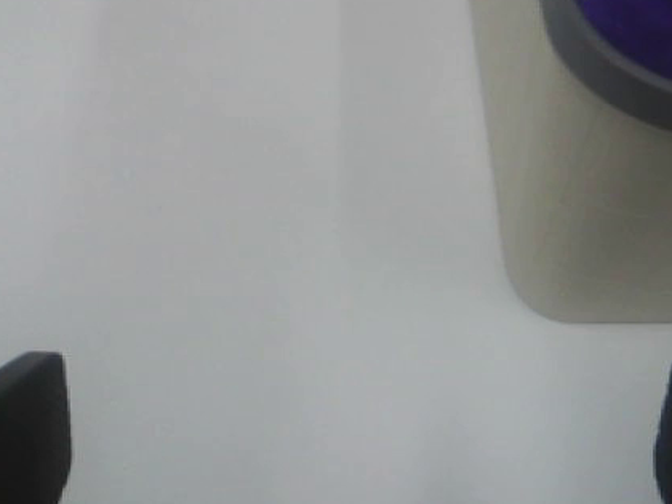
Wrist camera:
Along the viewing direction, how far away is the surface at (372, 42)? About 0.496 m.
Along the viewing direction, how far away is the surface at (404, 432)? About 0.390 m.
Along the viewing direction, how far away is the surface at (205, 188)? About 0.453 m.
